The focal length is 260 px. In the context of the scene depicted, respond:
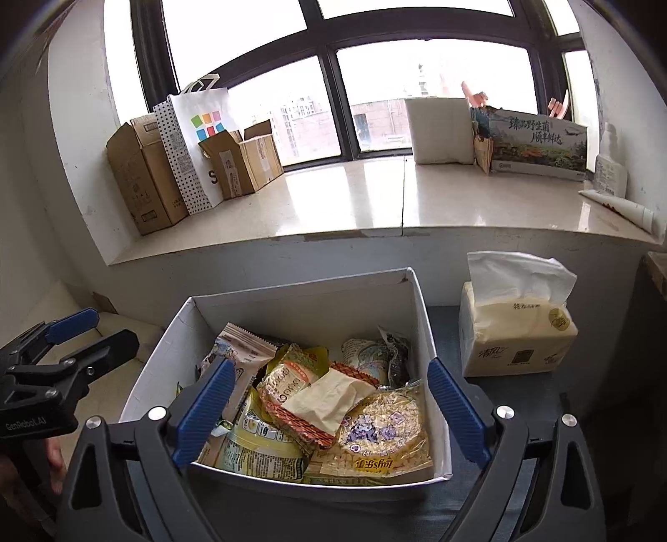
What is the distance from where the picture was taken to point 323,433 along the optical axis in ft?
0.586

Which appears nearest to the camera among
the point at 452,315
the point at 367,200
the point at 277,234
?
the point at 452,315

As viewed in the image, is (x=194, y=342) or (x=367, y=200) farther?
(x=367, y=200)

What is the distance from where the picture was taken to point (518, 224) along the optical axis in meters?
0.266

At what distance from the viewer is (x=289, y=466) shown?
7.79 inches

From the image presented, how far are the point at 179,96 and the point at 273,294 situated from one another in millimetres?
716

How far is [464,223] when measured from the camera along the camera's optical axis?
293 millimetres

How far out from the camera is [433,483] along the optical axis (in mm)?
102

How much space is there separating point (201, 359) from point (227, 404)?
0.119 meters

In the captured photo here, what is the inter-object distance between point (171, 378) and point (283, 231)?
268 millimetres

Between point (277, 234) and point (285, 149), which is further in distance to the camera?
point (285, 149)

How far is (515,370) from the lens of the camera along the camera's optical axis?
231 millimetres

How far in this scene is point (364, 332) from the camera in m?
0.311

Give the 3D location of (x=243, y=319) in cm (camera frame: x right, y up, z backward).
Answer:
(-11.2, -4.1, -32.4)

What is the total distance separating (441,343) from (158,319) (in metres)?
0.815

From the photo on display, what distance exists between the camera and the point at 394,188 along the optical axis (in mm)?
453

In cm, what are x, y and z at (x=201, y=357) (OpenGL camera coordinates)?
(-17.8, -9.7, -32.0)
